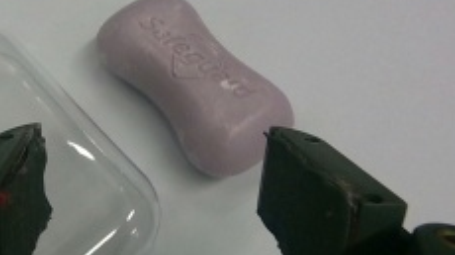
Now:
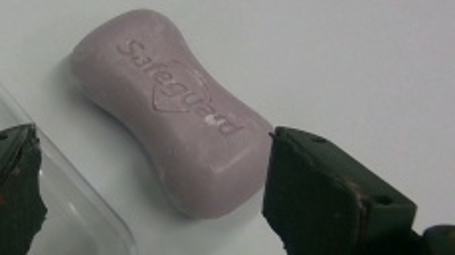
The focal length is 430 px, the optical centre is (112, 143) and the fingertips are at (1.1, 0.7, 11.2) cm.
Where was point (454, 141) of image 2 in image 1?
out of view
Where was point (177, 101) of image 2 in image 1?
[194, 69]
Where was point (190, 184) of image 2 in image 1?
[208, 142]
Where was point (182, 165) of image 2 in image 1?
[200, 124]
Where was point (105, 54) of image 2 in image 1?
[129, 29]
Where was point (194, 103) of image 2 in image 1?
[210, 70]
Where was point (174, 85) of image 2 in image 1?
[191, 55]
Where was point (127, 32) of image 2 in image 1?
[148, 10]
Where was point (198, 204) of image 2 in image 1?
[215, 162]
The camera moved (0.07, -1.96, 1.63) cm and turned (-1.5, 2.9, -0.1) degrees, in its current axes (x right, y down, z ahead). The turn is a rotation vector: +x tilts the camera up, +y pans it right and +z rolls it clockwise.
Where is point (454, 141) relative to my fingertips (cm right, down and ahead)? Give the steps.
Match in image 1: out of view, so can't triangulate
Depth: about 19.7 cm
Right of the camera = (x - centre x) * depth / focal length = (454 - 112) * 19.7 / 430 = 15.7 cm
Down from the camera = (y - centre y) * depth / focal length = (141 - 143) * 19.7 / 430 = -0.1 cm
Offset = (right, down, depth) - fingertips = (15.7, -0.1, 19.7) - (1.1, 0.7, 11.2) = (14.6, -0.8, 8.5) cm
Is that point where the fingertips would close? no
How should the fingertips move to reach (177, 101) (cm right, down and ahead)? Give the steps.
Match in image 1: (194, 69)
Lens distortion: small
With the camera's turn undone = (194, 69) rotated by (1.5, -2.9, 0.1) degrees = (172, 58)
Parallax in y = 58 - 101 = -43 px
Pixels from centre = 58 - 143 = -85 px
Depth = (focal length * move down - pixels from centre * move ahead) / parallax = (430 * (-1.96) - (-85) * 1.63) / (-43) = (-842.8 - (-138.55)) / (-43) = -704.25 / (-43) = 16.4 cm
Right of the camera = (x - centre x) * depth / focal length = (177 - 112) * 16.4 / 430 = 2.5 cm
Down from the camera = (y - centre y) * depth / focal length = (101 - 143) * 16.4 / 430 = -1.6 cm
Offset = (right, down, depth) - fingertips = (2.5, -1.6, 16.4) - (1.1, 0.7, 11.2) = (1.4, -2.3, 5.2) cm
Is that point where the fingertips would close? no
